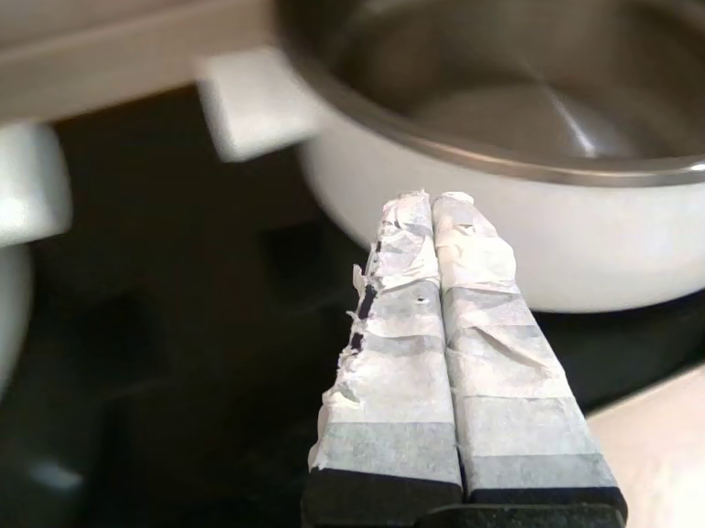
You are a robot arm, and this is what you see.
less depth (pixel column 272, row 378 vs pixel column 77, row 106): Pixel column 272, row 378.
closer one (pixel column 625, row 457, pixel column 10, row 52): Pixel column 625, row 457.
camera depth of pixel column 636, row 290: 279 mm.
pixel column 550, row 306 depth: 291 mm.
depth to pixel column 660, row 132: 373 mm.
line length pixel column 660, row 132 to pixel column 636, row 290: 150 mm.
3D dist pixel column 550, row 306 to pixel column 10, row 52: 443 mm.
